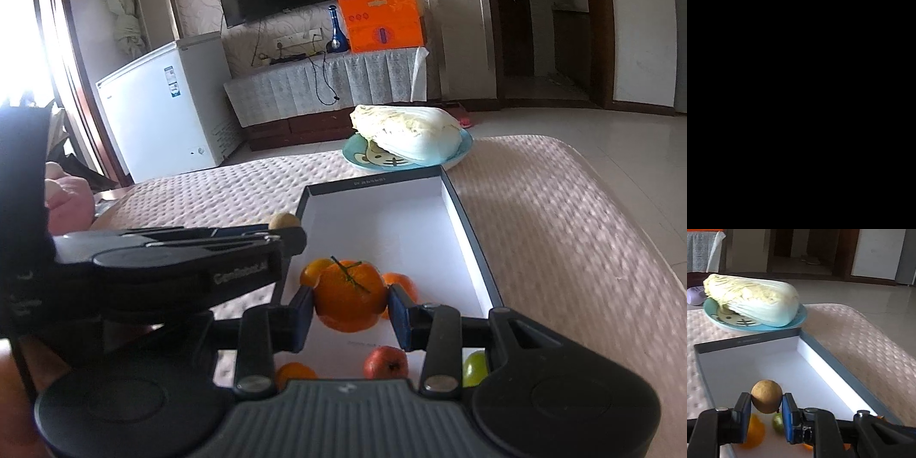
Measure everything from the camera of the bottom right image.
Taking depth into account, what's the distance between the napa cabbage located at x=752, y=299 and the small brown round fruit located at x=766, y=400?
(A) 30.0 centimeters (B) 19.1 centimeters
(A)
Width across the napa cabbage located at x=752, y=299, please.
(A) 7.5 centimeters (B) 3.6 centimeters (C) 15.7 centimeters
(A)
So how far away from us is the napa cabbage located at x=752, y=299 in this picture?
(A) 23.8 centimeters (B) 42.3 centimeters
(B)
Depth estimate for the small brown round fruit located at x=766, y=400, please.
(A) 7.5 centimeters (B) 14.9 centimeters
(B)
